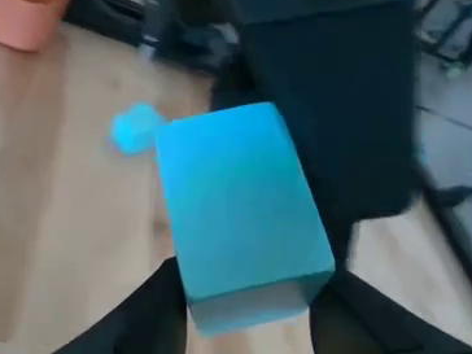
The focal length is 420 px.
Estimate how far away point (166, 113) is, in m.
0.485
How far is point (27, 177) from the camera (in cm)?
34.2
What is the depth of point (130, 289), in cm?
31.4
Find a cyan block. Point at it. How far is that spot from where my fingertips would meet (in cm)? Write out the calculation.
Where the fingertips would meet: pixel (239, 277), depth: about 10.9 cm
Cyan block: pixel (254, 257), depth: about 8.1 cm
Ahead = object depth - fingertip depth = 8.1 - 10.9 = -2.8 cm
Right of the fingertips: about 0.0 cm
Down from the fingertips: about -0.9 cm
Distance = sqrt(ahead^2 + right^2 + down^2) = sqrt((-2.8)^2 + 0.0^2 + (-0.9)^2) = 2.9 cm
